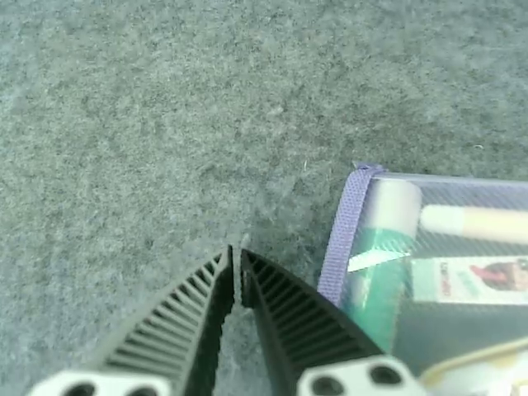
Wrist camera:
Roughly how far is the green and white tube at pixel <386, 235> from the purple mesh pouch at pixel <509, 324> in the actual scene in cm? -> 5.1cm
